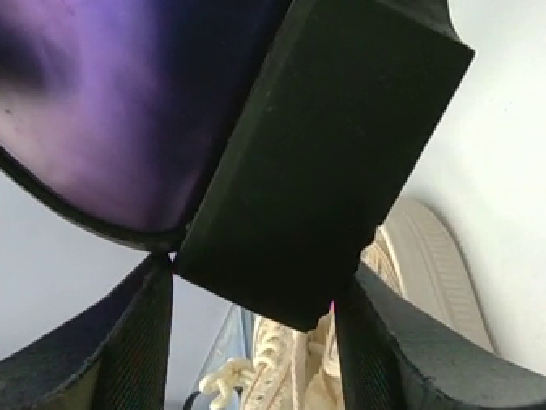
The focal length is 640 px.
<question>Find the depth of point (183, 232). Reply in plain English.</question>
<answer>Depth: 118 mm.</answer>
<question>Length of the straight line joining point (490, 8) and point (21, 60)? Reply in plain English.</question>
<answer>Around 363 mm.</answer>
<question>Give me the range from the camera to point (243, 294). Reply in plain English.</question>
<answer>121 mm, roughly.</answer>
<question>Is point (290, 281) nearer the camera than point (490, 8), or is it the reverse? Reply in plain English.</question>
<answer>Point (290, 281), it seems.</answer>
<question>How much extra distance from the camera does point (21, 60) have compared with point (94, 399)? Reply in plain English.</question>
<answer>Approximately 33 mm.</answer>
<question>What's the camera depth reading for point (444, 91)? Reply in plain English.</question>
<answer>It's 97 mm away.</answer>
